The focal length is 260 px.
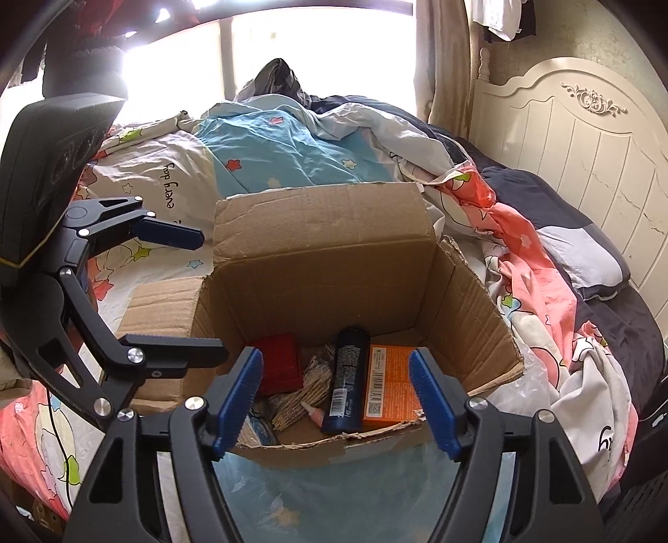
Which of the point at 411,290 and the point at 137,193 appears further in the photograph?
the point at 137,193

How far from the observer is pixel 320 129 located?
0.53 m

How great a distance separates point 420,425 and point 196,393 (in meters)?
0.16

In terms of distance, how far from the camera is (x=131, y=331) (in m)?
0.17

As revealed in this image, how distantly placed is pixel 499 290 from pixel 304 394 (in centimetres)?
35.8

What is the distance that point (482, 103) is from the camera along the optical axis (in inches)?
37.23

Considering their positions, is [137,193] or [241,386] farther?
[137,193]

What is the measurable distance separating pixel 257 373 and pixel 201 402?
0.04 meters

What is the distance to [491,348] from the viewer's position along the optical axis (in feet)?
0.61

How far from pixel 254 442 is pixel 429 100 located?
144.3cm

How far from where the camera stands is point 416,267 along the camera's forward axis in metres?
0.27

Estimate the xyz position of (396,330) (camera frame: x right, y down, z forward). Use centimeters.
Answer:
(8.5, 6.0, 34.2)

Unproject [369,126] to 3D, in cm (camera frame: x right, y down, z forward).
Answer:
(8.0, -36.5, 50.3)

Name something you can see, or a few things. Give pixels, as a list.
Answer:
- window (312, 50)

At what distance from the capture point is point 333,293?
27.1cm

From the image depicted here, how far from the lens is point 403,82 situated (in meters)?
0.95

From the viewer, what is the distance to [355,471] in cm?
22.4

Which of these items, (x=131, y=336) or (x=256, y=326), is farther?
(x=256, y=326)
